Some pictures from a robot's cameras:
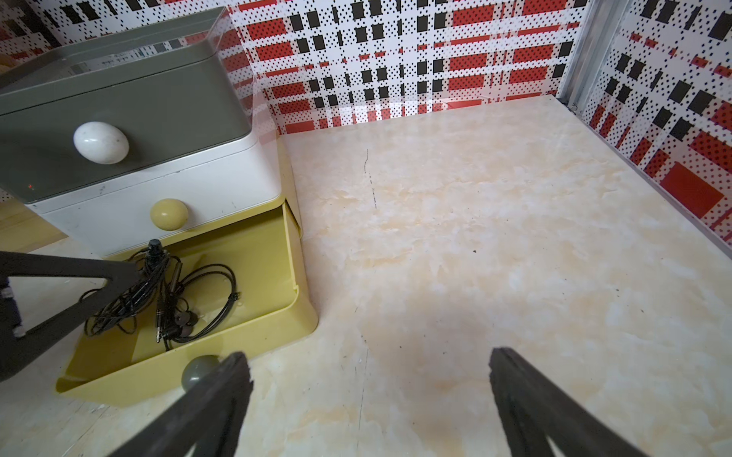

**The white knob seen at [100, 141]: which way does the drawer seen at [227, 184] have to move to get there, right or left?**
left

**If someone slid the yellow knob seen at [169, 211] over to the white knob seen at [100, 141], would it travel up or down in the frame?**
up

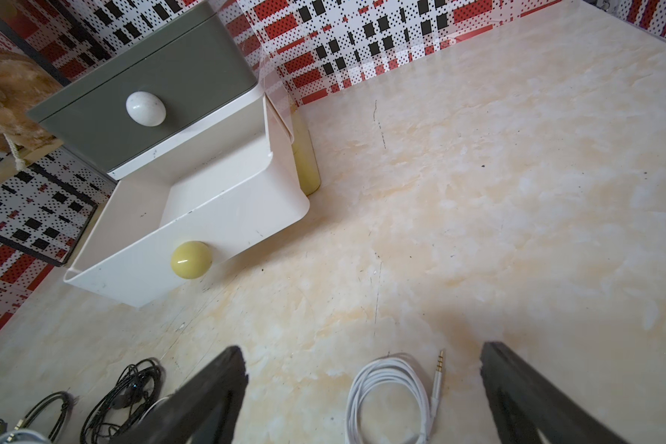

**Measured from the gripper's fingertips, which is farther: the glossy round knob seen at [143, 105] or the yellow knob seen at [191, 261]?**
the glossy round knob

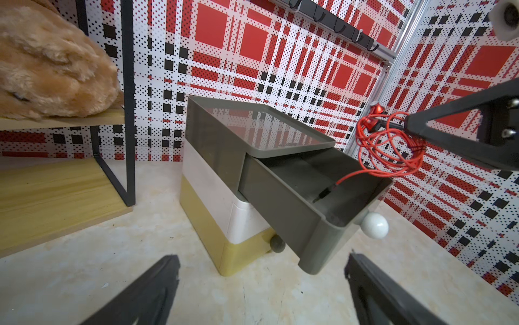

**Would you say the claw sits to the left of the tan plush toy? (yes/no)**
no

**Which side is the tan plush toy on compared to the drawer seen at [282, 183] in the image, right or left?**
left

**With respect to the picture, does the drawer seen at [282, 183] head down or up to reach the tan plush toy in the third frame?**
up

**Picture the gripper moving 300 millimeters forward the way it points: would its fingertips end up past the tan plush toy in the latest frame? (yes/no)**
yes

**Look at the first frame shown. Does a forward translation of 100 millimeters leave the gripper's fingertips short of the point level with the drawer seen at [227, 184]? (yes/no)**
yes

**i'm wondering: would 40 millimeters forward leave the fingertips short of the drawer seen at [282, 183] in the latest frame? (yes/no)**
yes

